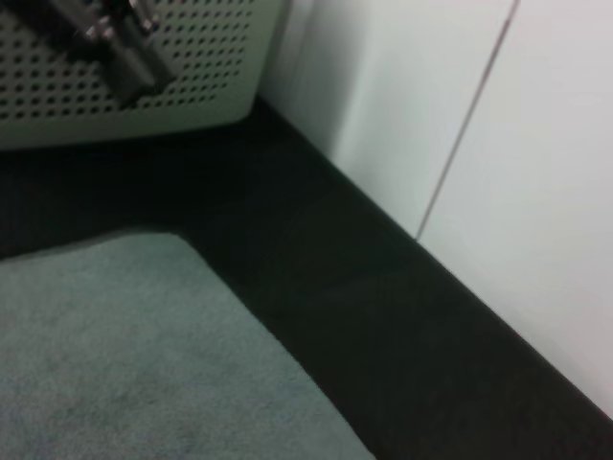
The distance between the camera and pixel (291, 57) comes out to 60 centimeters.
Going straight from pixel (64, 239) to pixel (291, 57) covers 33 centimeters.
The photo places pixel (202, 280) at a depth of 37 centimeters.
Between pixel (64, 239) and pixel (266, 147), the greater distance from the camera belongs to pixel (266, 147).
